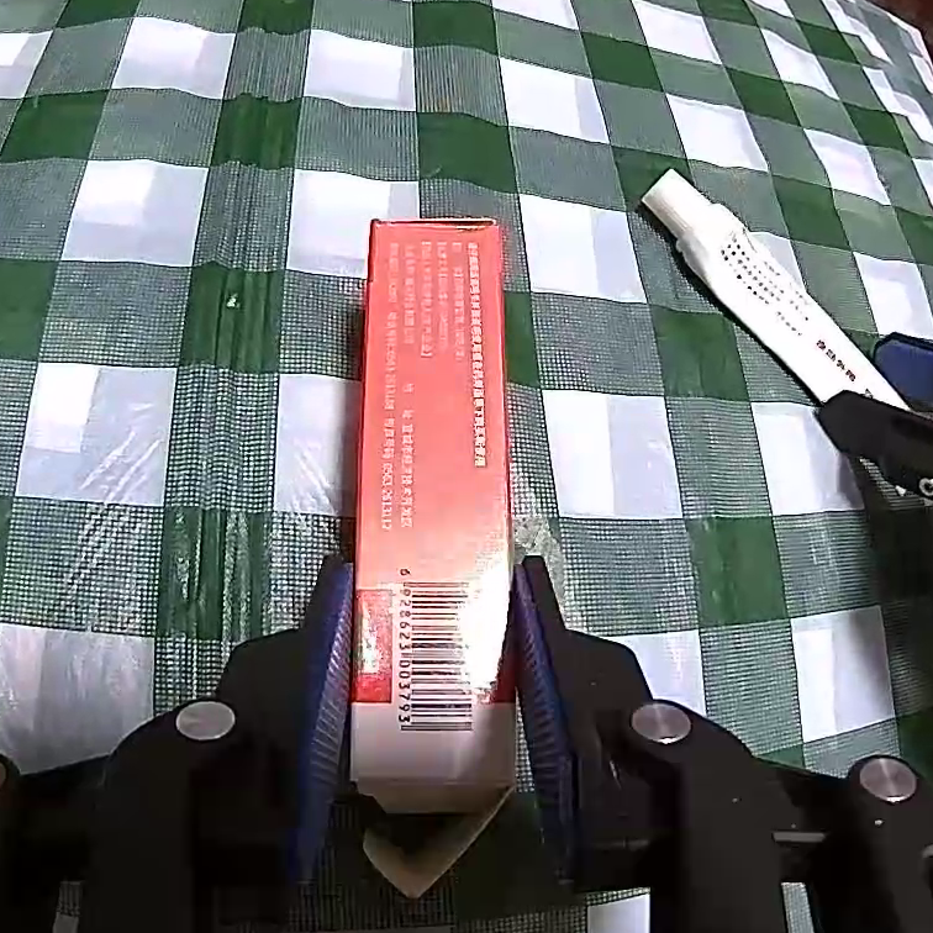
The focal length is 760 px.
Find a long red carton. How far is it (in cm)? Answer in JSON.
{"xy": [432, 533], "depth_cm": 12.0}
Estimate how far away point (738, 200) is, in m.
0.221
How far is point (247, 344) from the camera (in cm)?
16.3
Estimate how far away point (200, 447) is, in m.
0.151
